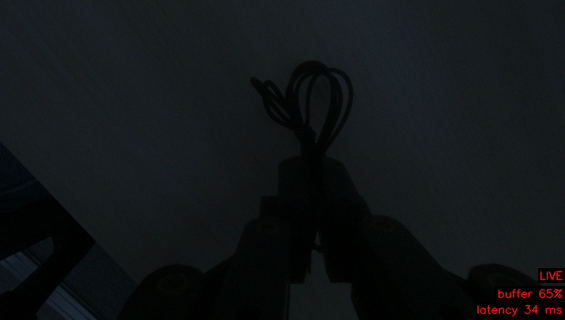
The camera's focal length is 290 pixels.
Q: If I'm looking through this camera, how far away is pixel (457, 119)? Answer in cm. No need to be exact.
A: 12
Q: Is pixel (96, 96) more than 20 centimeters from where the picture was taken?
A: Nope
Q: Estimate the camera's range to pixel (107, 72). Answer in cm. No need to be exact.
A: 11
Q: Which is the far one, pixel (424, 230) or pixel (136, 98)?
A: pixel (424, 230)
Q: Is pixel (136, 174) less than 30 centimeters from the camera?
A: Yep
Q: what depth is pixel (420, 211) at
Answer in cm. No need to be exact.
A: 13
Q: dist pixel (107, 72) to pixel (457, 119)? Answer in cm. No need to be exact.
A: 14
